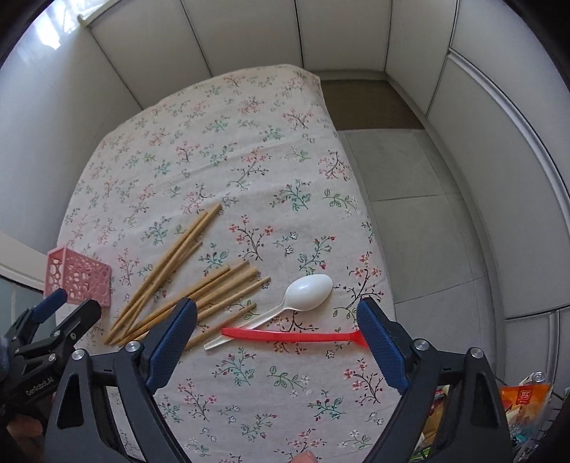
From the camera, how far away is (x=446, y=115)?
47.1cm

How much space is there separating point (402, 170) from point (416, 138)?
0.688ft

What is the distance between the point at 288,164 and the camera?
29.4 cm

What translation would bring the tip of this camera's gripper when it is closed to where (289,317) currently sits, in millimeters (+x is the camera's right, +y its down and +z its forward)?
(11, 46, 96)

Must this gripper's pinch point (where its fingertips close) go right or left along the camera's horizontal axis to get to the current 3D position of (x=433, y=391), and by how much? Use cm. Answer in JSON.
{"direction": "right", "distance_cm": 4.8}

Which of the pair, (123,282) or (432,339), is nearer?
(123,282)

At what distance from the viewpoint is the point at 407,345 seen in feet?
0.225

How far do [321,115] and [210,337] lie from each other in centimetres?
37.4

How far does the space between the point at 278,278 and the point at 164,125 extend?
410 mm

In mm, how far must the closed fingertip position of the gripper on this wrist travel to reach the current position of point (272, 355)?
122

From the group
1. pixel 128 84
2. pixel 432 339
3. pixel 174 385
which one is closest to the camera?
pixel 174 385

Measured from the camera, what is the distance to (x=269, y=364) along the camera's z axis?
210 millimetres

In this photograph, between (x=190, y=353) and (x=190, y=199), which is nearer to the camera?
(x=190, y=353)

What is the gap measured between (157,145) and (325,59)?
831 mm

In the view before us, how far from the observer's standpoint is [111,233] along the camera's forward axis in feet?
1.006

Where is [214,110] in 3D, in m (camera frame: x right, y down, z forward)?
(-0.125, -0.258, 0.365)

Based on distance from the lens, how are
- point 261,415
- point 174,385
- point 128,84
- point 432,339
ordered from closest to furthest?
point 261,415 < point 174,385 < point 432,339 < point 128,84

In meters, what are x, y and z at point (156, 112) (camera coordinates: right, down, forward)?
(-0.294, -0.309, 0.401)

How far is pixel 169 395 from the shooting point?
0.675 feet

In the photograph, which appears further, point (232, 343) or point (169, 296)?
point (169, 296)

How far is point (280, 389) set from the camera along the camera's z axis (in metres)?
0.199

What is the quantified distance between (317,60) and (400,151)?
549 mm

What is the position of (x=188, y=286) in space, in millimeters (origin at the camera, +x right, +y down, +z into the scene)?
(-111, 57, 252)

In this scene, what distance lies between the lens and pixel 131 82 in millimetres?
633

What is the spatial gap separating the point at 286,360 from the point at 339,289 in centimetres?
9.7

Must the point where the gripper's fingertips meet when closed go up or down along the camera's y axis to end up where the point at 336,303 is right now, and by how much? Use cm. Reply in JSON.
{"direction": "down", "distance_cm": 3.1}

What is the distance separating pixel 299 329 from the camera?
0.219 m
